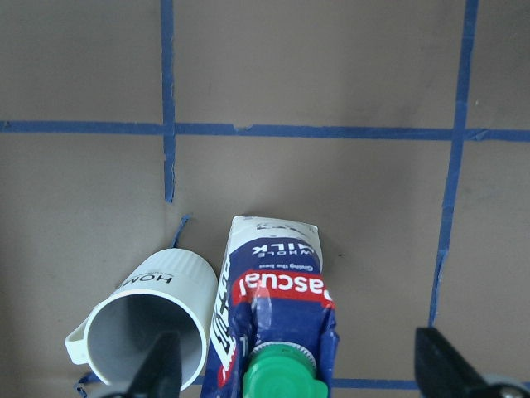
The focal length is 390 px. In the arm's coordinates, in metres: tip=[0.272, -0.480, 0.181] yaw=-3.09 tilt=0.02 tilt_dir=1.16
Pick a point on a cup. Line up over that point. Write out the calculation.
Cup: at (168, 294)
Going straight down, the gripper lands at: (294, 330)
Gap right in the image: about -0.079 m
Gap up in the image: about -0.016 m (measured in the arm's xy plane; from this camera angle, the point appears above the landing spot)
Image right, in the arm's axes = (cos(yaw), sin(yaw)) = (cos(-3.09), sin(-3.09)) = (-0.999, -0.052)
Image up, in the arm's axes = (-sin(yaw), cos(yaw)) = (0.052, -0.999)
Move = gap right * image right + gap up * image up = -0.079 * (-0.999, -0.052) + (-0.016) * (0.052, -0.999) = (0.078, 0.020) m
Target = tip + move = (0.272, -0.480) + (0.078, 0.020) = (0.350, -0.460) m
Distance to move = sqrt(0.078^2 + 0.020^2) = 0.081 m
Lined up before the move (within 0.02 m)? 0.081 >= 0.02, so no
